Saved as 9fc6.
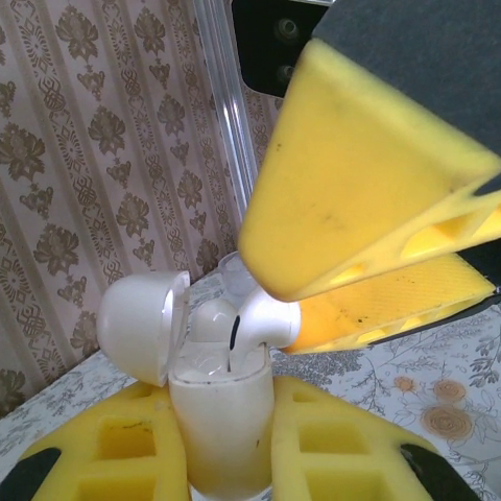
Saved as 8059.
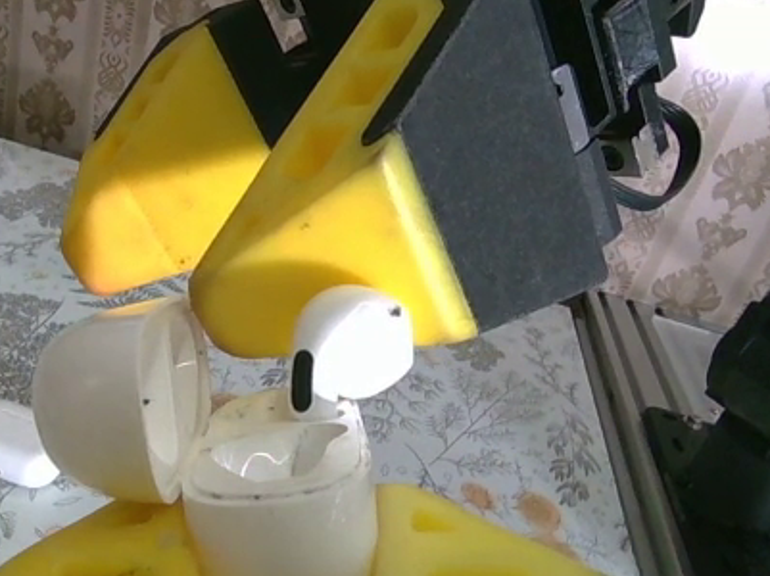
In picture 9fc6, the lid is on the left.
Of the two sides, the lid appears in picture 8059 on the left.
